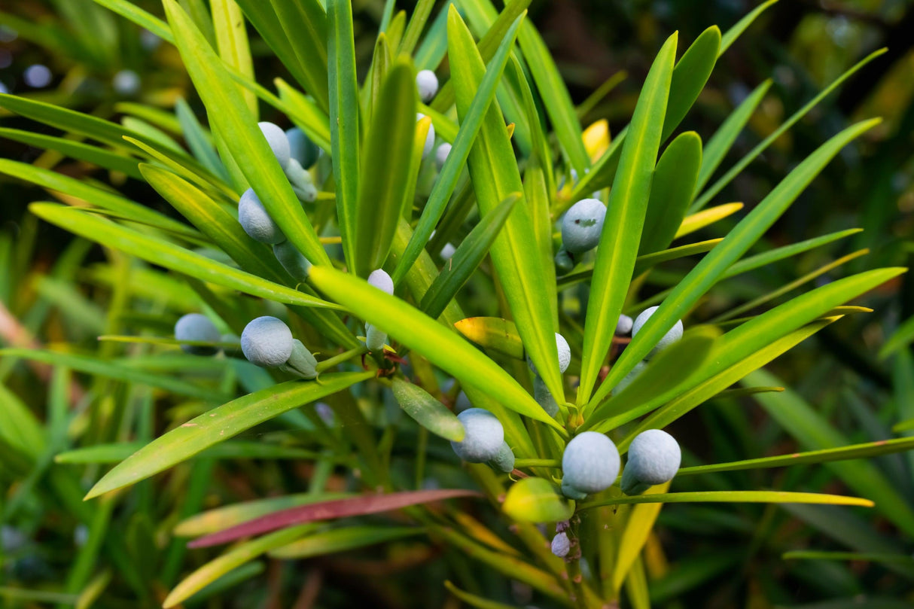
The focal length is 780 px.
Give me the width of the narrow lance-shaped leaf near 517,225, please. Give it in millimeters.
About 9 mm.
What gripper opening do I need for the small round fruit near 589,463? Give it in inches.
About 0.4 in.
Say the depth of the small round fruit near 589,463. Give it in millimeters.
About 127 mm.
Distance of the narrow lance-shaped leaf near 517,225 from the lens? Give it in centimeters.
About 14.6 cm.
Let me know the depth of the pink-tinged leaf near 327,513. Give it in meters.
About 0.188 m.
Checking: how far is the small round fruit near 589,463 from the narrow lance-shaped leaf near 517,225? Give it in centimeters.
About 4.6 cm.
